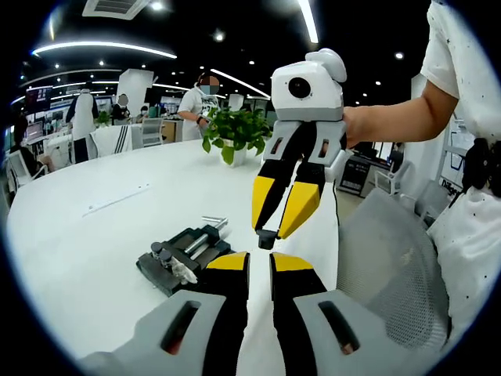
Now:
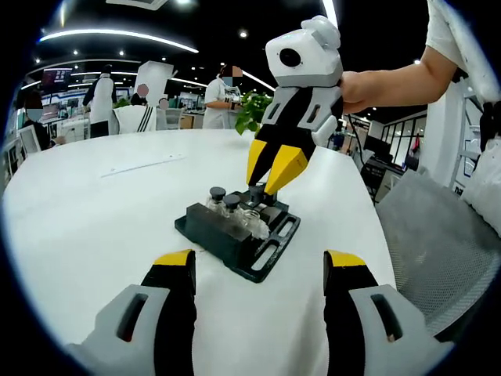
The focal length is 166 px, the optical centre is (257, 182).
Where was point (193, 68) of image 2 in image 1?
[173, 73]
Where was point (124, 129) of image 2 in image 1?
[102, 152]
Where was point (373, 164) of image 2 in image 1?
[356, 160]
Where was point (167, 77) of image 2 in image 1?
[148, 84]
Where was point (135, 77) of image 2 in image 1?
[116, 85]
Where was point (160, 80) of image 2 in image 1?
[141, 88]
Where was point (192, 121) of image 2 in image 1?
[174, 127]
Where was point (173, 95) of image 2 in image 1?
[154, 103]
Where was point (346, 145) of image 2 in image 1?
hidden
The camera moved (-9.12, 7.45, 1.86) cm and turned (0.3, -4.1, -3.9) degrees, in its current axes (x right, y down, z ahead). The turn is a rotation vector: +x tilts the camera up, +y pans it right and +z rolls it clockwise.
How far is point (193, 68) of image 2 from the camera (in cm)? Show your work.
In image 1: (173, 73)
Lens distortion: too large to triangulate
Depth by eye ≈ 481.1 cm
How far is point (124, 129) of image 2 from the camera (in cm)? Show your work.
In image 1: (102, 152)
Lens distortion: too large to triangulate
Depth by eye ≈ 74.3 cm
